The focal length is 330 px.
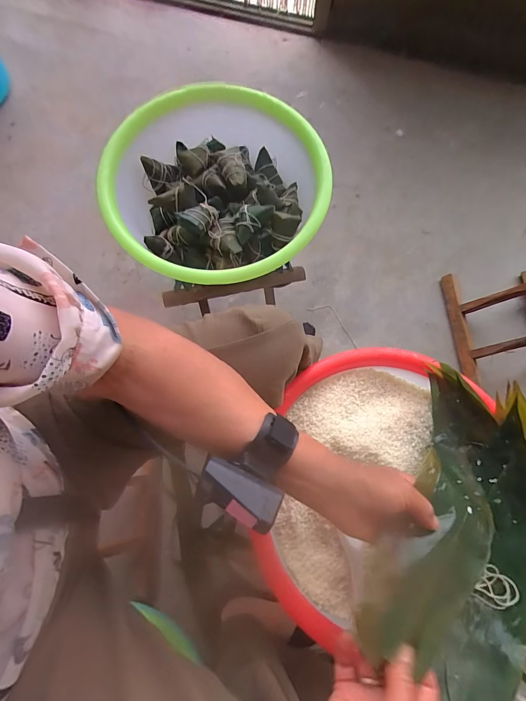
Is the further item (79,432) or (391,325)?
(391,325)

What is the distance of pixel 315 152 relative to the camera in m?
0.525

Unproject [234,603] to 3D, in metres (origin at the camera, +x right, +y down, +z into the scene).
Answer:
(-0.056, 0.493, 0.651)

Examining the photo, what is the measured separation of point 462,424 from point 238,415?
1.180 ft

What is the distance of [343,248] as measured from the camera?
918 mm

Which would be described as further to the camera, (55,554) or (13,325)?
(55,554)

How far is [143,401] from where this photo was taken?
0.286 metres

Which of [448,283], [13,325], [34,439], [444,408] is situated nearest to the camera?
[13,325]

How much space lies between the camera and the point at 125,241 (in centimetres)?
50.2

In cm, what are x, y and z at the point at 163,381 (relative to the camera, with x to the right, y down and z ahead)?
(-8.2, 2.6, 27.6)

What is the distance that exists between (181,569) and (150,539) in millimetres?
93

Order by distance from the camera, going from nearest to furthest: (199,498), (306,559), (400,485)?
(400,485) → (306,559) → (199,498)

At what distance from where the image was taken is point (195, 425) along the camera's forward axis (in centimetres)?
28.6

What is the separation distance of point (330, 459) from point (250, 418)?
8.3 cm

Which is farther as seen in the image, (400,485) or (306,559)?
(306,559)

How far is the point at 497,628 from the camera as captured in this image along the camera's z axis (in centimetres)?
37.5

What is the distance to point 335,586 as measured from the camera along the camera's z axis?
1.368ft

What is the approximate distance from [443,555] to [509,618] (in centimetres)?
15.8

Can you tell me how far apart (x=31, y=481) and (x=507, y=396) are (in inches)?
21.57

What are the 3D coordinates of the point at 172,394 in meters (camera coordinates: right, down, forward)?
(-0.075, 0.036, 0.279)

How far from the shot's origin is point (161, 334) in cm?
27.5

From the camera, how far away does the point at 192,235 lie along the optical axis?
57.7cm

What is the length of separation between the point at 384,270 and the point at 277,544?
758mm
